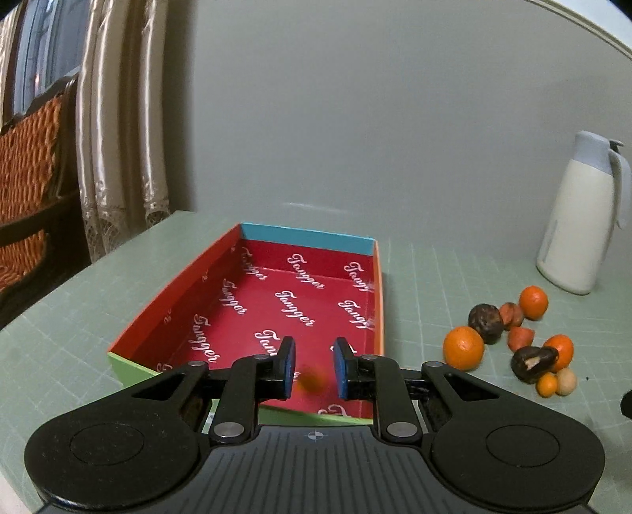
Operator: Pixel (539, 375) from pixel (500, 132), distance?
a) 9.0 inches
b) 29.0 inches
c) 16.2 inches
d) 5.0 inches
Robot: c
Operator: Pixel (389, 297) from pixel (305, 377), distance?
a) 22.7 inches
b) 14.6 inches
c) 9.4 inches
d) 6.1 inches
Robot: d
Operator: Pixel (306, 226) from pixel (310, 335), distance?
a) 21.0 inches
b) 13.7 inches
Robot: b
